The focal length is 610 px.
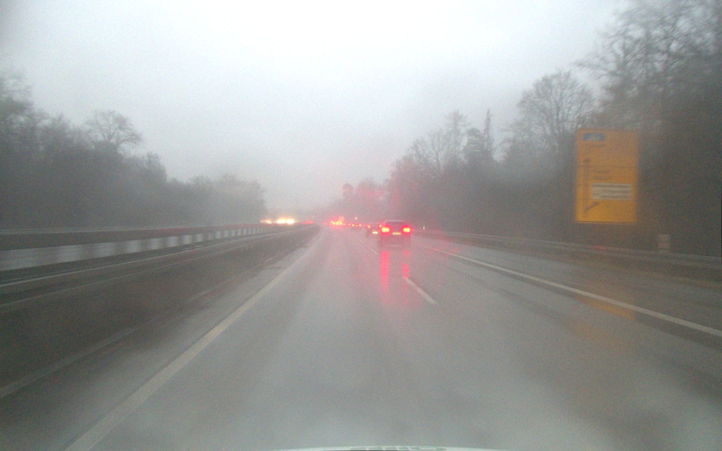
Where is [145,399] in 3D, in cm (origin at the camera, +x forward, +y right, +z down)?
(531, -194, 148)

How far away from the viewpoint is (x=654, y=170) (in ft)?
86.7

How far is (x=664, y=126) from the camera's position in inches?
1029

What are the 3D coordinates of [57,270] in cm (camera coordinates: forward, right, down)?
(831, -424, 64)

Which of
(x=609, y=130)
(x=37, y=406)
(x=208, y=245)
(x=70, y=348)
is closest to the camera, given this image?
(x=37, y=406)

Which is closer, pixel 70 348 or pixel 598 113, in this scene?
pixel 70 348

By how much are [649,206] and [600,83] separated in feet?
18.9

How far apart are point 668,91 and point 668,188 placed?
12.9ft

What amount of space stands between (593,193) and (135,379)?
24279 mm

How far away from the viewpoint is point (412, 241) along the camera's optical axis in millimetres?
35371

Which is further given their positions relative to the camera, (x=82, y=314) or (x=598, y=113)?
(x=598, y=113)

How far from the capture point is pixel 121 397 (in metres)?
5.32

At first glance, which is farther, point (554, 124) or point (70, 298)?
point (554, 124)

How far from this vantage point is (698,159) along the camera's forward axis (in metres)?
25.7

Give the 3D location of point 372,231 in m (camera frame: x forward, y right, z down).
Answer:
(60.58, 0.56, 0.95)

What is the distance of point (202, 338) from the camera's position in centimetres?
761

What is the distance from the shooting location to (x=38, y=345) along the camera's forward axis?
21.0 ft

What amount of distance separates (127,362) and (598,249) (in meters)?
23.9

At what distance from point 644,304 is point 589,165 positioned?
20.5 ft

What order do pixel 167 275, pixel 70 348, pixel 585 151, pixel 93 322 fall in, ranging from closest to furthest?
pixel 70 348
pixel 93 322
pixel 167 275
pixel 585 151

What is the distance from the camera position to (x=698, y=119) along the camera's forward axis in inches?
1003

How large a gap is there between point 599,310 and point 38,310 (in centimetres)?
2253

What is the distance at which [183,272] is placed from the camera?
12393mm
